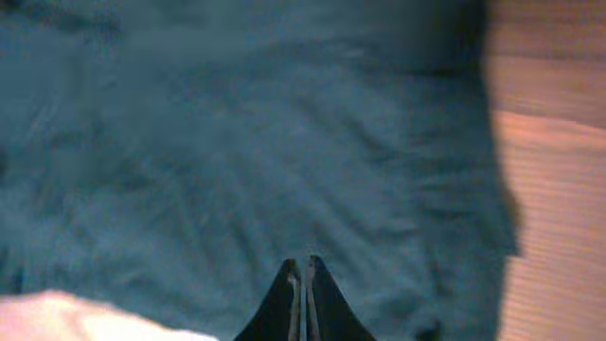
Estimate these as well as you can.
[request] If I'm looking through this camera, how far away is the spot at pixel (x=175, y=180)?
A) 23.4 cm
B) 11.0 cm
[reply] A)
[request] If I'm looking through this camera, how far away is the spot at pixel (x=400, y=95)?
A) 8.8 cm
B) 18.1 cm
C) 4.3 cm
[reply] B)
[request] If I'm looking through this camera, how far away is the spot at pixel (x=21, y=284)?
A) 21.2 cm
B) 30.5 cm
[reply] B)
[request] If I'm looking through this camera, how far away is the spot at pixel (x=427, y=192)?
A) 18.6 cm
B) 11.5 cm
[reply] A)
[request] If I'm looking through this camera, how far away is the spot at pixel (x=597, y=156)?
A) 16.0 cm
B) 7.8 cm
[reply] A)
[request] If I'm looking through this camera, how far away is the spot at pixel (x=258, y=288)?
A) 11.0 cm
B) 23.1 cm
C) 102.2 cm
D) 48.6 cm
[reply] B)
